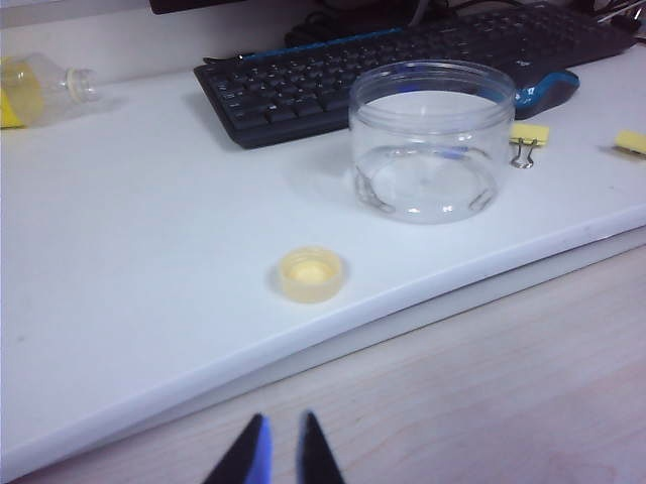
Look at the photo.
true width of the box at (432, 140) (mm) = 96
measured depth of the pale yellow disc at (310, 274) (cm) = 24.1
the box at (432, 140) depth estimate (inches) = 10.1
